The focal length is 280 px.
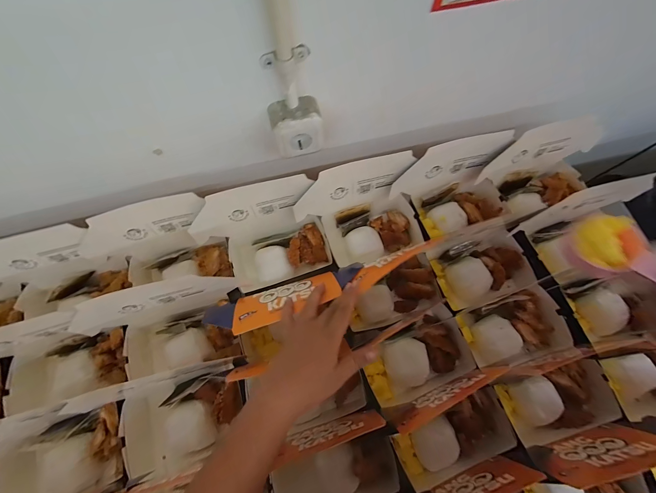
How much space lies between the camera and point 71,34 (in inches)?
15.67

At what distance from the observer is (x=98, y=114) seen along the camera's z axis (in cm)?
45.4

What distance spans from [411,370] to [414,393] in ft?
0.15

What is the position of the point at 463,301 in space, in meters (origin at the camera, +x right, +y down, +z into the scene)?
(0.276, 0.111, 0.559)

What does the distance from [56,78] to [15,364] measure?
0.48 meters

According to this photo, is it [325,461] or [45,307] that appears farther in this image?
[45,307]

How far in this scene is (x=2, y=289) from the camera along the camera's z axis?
0.51 m

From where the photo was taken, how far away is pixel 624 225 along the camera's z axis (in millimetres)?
262

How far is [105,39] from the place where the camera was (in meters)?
0.43

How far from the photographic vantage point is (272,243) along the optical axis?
1.850 feet

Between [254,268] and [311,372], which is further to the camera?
[254,268]

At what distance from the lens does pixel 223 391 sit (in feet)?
1.48

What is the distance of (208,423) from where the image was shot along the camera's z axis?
458 millimetres

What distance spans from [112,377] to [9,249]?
0.929ft

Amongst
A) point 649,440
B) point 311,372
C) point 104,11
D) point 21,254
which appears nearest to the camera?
point 311,372

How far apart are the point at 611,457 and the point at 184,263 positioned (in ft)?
2.39

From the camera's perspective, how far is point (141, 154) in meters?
0.52

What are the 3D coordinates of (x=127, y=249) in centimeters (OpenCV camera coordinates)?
(-39.4, 0.7, 54.2)

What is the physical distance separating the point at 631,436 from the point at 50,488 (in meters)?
0.87

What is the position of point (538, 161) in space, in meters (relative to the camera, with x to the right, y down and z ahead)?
(0.501, -0.201, 0.655)

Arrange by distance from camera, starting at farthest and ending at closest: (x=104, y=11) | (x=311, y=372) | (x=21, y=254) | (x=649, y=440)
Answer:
(x=21, y=254), (x=104, y=11), (x=649, y=440), (x=311, y=372)

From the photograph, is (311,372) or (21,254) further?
(21,254)

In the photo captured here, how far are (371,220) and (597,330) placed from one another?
48.0 cm
